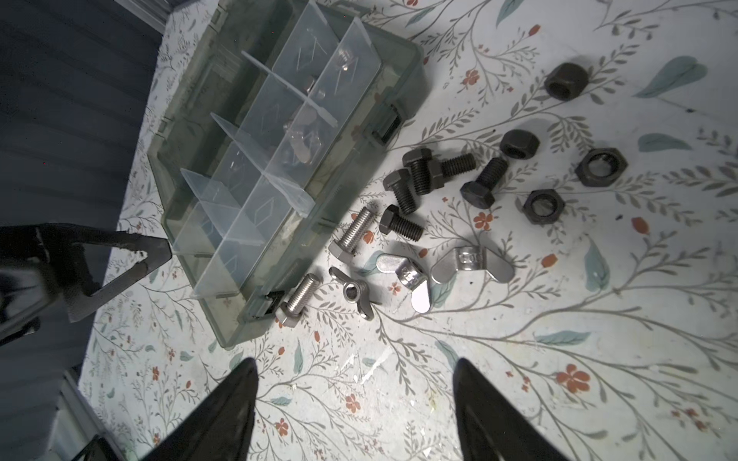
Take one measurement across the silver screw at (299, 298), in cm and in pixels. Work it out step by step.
Physical size ≈ 4.5 cm
Endpoints: (288, 314), (316, 275)
Apparent size = √((316 - 288)² + (314 - 275)²) = 48 px
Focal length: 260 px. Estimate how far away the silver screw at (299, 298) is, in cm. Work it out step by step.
Depth = focal length × physical size / apparent size = 260 × 4.5 / 48 = 24.4 cm
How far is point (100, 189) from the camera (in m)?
0.535
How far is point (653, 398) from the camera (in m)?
0.144
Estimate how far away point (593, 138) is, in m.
0.172
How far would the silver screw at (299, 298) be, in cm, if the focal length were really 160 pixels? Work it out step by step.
Depth = focal length × physical size / apparent size = 160 × 4.5 / 48 = 15.0 cm
